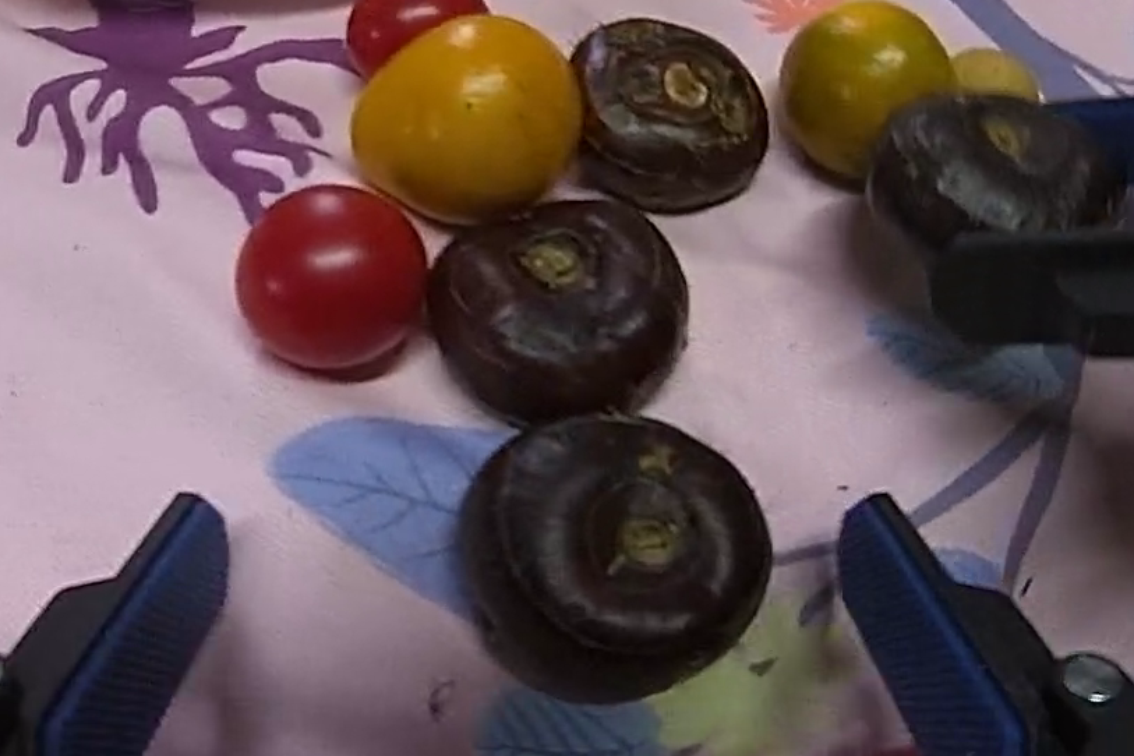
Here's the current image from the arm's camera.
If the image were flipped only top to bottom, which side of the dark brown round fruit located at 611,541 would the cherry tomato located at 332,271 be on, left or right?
left

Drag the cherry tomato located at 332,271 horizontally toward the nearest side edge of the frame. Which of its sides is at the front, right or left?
left

